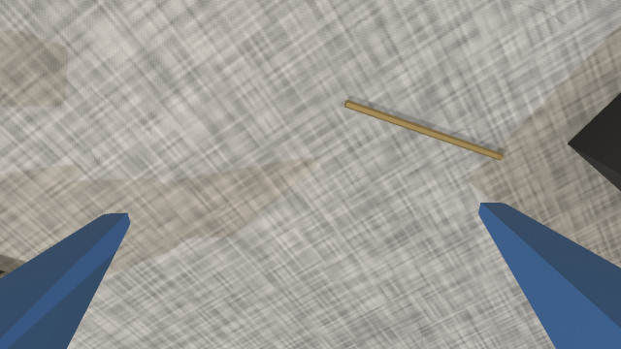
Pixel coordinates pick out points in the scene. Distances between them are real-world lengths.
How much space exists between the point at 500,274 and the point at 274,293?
0.127m

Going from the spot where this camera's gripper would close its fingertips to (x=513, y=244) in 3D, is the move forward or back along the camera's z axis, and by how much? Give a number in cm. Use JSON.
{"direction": "back", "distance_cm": 1.8}

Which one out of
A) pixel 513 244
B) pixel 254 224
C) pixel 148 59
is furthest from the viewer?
pixel 254 224

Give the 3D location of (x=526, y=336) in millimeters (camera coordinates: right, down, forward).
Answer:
(134, 101, 248)

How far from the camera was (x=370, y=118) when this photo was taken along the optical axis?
182 millimetres

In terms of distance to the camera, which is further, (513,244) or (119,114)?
(119,114)

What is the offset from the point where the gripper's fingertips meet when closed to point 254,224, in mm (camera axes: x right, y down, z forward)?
(-27, 14, 89)

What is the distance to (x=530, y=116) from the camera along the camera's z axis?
186 millimetres

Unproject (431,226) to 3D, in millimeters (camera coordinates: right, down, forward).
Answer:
(63, 27, 209)

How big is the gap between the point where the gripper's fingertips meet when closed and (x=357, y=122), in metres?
0.080

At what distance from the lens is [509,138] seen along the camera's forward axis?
0.623ft

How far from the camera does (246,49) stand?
0.167 m

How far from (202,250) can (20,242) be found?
9.0 cm

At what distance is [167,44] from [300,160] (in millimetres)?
76

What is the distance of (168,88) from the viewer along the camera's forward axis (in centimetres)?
17.2

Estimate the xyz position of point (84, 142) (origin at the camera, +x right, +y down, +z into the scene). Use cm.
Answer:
(-10.1, -1.5, 18.0)

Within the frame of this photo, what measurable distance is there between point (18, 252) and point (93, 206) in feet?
0.164

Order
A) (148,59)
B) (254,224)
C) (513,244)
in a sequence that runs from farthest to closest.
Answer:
(254,224)
(148,59)
(513,244)

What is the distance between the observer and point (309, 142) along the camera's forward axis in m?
0.186

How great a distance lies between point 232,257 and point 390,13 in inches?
5.54

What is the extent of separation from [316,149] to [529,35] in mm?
103

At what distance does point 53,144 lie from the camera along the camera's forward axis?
0.180 metres

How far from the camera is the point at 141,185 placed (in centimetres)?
19.1

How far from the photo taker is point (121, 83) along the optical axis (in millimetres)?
170

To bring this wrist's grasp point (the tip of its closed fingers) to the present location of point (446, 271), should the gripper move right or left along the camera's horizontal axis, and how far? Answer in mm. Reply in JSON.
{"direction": "right", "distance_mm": 77}

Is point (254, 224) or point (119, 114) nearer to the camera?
point (119, 114)
